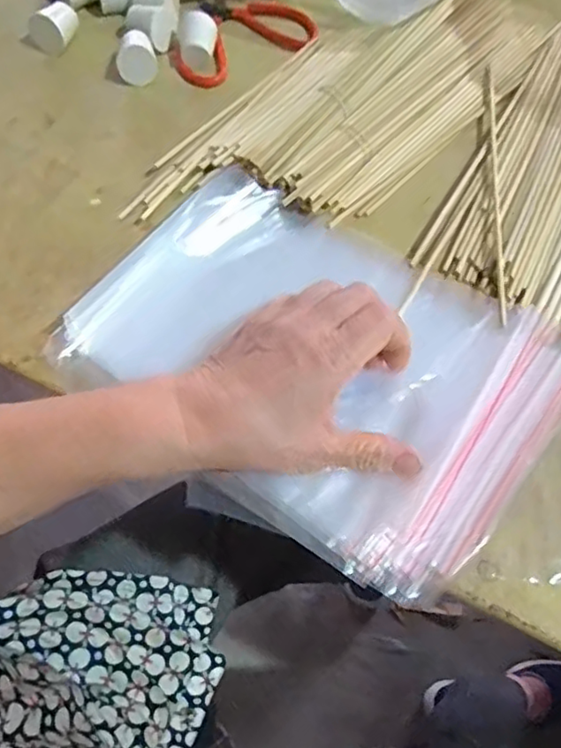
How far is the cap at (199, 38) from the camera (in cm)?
45.7
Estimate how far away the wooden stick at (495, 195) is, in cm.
40.6
